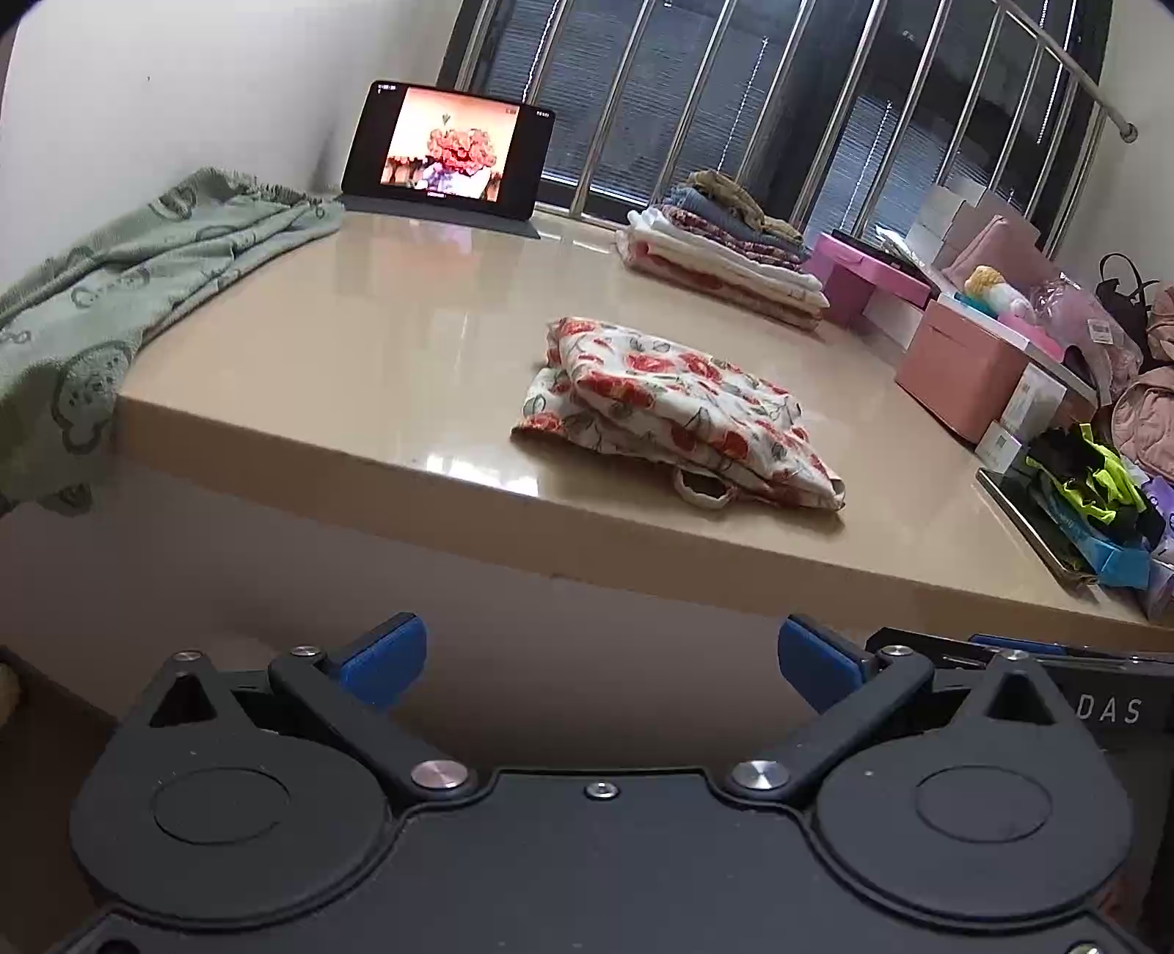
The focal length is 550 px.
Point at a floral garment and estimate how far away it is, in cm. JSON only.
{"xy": [613, 389], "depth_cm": 24.1}
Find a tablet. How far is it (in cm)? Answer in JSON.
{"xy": [438, 147], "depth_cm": 66.2}
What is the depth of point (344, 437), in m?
0.218
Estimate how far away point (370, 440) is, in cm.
22.3
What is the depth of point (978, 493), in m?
0.427
